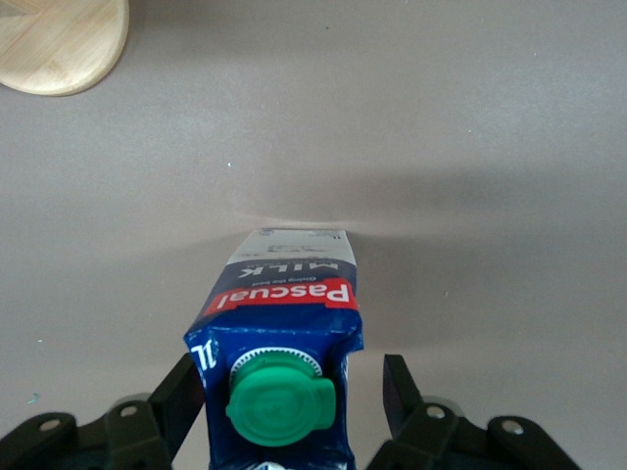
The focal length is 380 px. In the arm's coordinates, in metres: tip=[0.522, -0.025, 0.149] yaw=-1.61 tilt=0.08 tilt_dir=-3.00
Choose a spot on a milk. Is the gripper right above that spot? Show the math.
Milk: at (278, 363)
Going straight down, the gripper lands at: (292, 382)
Offset right in the picture ≈ -0.002 m
Offset up in the picture ≈ 0.027 m
Picture right, in the arm's axes = (cos(yaw), sin(yaw)) = (cos(-1.61), sin(-1.61)) = (-0.039, -0.999)
Picture up, in the arm's axes = (-sin(yaw), cos(yaw)) = (0.999, -0.039)
Move = offset right * picture right + offset up * picture up = -0.002 * (-0.039, -0.999) + 0.027 * (0.999, -0.039) = (0.027, 0.001) m
New position = tip + move = (0.522, -0.025) + (0.027, 0.001) = (0.549, -0.024) m
Distance to move = sqrt(0.027^2 + 0.001^2) = 0.027 m
Lined up (within 0.02 m)? 0.027 >= 0.02, so no
